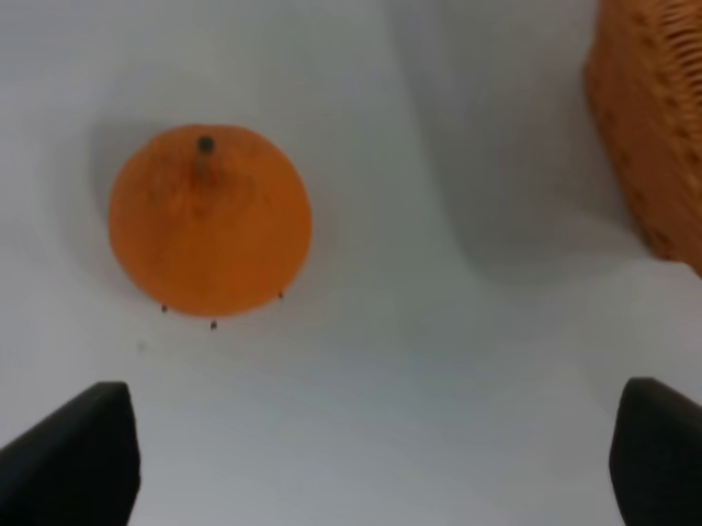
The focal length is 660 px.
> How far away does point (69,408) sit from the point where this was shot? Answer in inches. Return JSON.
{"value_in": 4.3}
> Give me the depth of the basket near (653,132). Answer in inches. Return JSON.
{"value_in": 10.1}
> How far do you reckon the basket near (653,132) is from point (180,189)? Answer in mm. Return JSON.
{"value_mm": 179}
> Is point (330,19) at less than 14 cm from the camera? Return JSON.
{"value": false}
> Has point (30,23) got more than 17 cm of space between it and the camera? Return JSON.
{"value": true}
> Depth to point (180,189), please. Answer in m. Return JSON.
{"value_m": 0.242}
